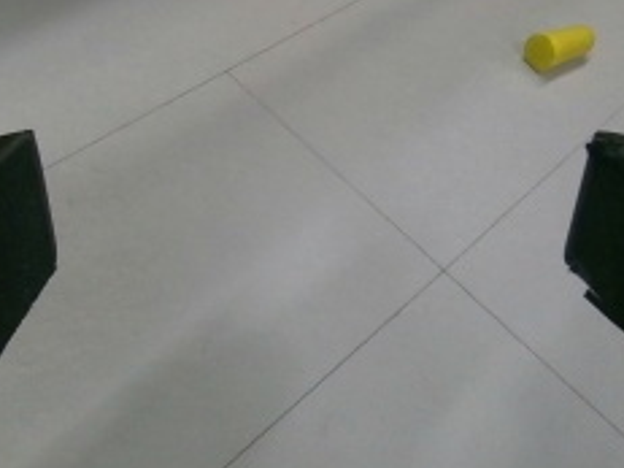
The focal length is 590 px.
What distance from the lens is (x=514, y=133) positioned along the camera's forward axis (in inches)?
7.53

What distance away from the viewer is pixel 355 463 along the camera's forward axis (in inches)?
5.15

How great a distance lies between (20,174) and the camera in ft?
0.27

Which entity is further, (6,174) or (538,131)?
(538,131)

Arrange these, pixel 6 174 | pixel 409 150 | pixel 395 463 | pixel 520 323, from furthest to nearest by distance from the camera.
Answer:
1. pixel 409 150
2. pixel 520 323
3. pixel 395 463
4. pixel 6 174

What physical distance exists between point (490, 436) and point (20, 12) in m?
0.19

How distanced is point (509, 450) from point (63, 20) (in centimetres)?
18.3

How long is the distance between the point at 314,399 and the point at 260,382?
1.3 centimetres

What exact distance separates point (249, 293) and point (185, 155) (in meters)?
0.05

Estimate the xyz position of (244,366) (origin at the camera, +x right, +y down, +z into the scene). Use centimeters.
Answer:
(-1.6, 3.1, 13.8)

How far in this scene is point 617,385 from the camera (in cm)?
15.1

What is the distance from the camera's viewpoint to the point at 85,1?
195 millimetres

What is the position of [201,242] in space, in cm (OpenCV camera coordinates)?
(-2.9, 0.2, 15.4)

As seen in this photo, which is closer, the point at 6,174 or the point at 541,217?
the point at 6,174

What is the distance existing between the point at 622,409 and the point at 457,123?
0.305 feet

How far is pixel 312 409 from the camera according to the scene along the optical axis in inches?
5.33

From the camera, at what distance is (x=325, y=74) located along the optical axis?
193 millimetres

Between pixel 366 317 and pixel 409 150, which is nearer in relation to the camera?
pixel 366 317

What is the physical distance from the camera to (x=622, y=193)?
7.8 cm

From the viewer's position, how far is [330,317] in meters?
0.15

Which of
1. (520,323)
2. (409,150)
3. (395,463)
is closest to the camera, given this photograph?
(395,463)

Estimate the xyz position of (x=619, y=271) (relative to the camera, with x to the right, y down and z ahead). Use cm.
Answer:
(4.1, 0.5, 8.0)

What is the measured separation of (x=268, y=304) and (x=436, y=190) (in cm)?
6.2
